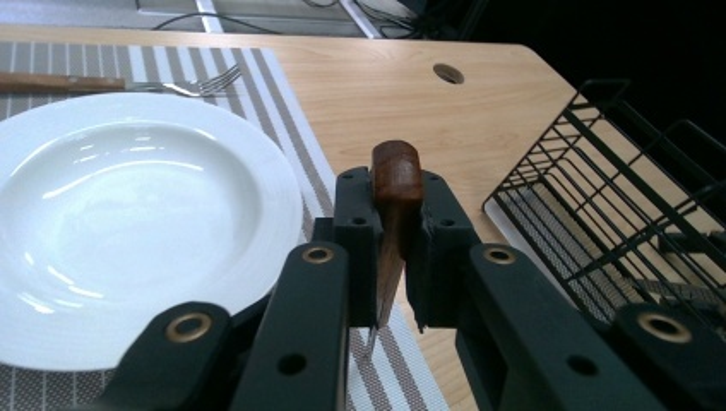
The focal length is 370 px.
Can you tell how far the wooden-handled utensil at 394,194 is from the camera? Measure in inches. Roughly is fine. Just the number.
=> 4
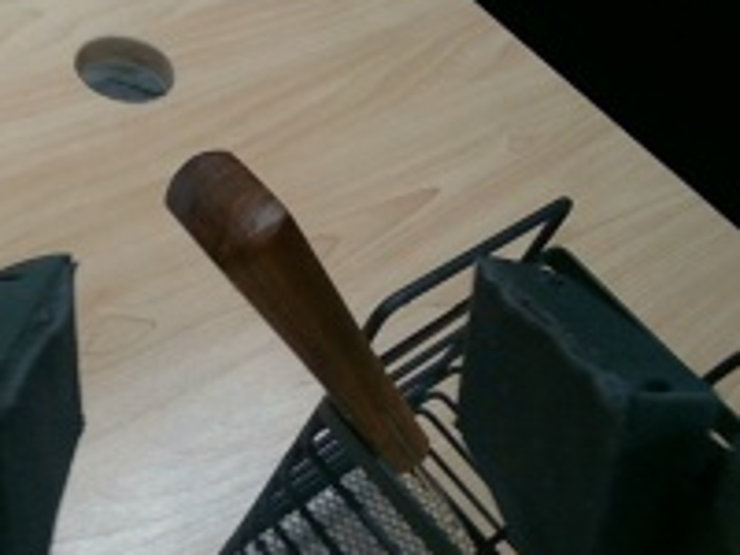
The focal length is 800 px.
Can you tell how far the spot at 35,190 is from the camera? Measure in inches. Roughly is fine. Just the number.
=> 13
